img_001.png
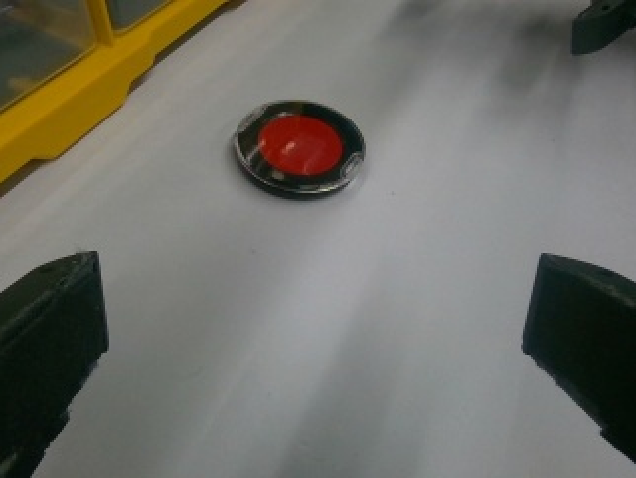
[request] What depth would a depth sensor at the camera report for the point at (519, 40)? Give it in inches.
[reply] 12.0 inches
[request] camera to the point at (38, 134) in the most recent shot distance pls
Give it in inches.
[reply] 6.7 inches
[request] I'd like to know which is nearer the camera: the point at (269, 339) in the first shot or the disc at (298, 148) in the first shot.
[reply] the point at (269, 339) in the first shot
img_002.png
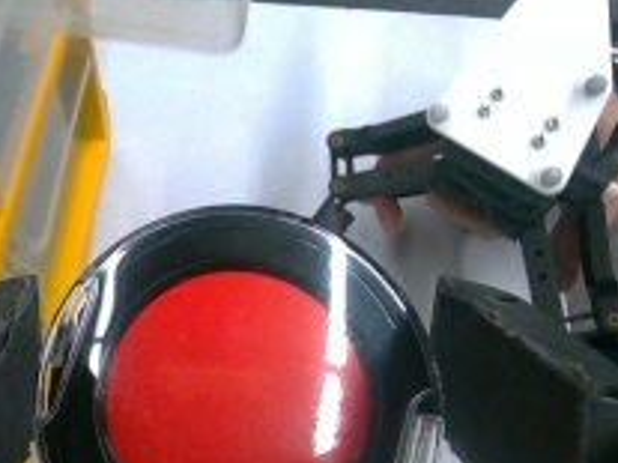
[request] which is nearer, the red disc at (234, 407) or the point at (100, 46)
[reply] the red disc at (234, 407)
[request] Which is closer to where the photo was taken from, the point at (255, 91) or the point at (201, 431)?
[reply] the point at (201, 431)
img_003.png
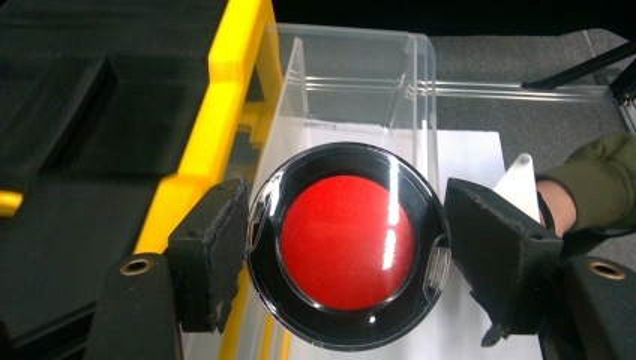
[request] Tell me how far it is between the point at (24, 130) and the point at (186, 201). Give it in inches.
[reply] 3.3 inches
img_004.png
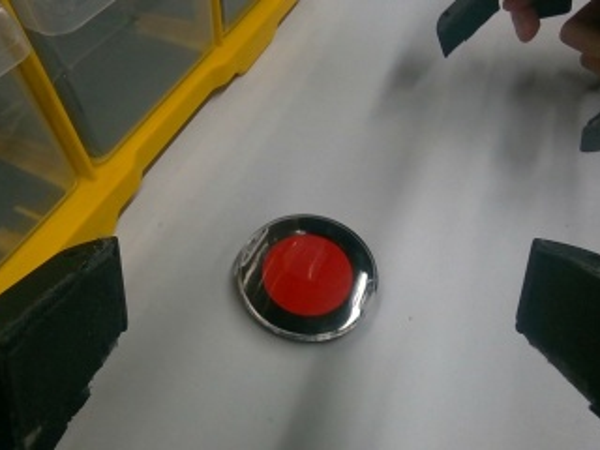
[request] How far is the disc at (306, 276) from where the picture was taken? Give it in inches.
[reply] 7.0 inches
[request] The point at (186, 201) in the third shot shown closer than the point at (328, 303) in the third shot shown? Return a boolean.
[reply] false
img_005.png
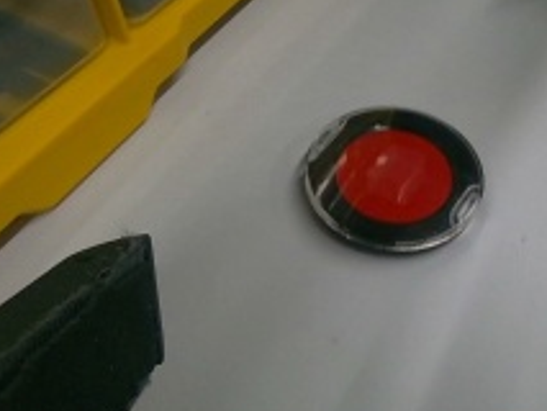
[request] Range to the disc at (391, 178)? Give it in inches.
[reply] 7.3 inches
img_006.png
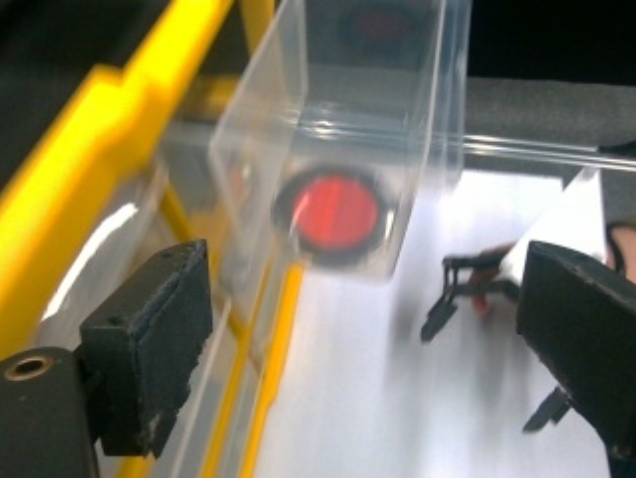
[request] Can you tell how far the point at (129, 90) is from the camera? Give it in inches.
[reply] 5.0 inches
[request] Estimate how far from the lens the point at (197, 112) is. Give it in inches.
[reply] 6.9 inches
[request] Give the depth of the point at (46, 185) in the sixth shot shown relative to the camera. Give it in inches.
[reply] 4.4 inches
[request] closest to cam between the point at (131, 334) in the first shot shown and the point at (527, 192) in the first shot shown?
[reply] the point at (131, 334) in the first shot shown
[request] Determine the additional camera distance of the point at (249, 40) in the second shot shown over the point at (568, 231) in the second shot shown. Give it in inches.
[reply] 6.4 inches
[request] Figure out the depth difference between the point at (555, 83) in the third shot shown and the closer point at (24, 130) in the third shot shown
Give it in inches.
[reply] 45.6 inches
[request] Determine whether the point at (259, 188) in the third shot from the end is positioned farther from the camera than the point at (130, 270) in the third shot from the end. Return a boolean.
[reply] true
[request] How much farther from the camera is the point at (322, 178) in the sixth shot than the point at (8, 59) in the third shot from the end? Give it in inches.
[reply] 3.2 inches
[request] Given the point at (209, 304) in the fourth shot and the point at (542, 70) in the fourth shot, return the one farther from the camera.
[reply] the point at (542, 70) in the fourth shot
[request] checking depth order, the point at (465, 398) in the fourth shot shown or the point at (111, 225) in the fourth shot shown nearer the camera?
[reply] the point at (465, 398) in the fourth shot shown
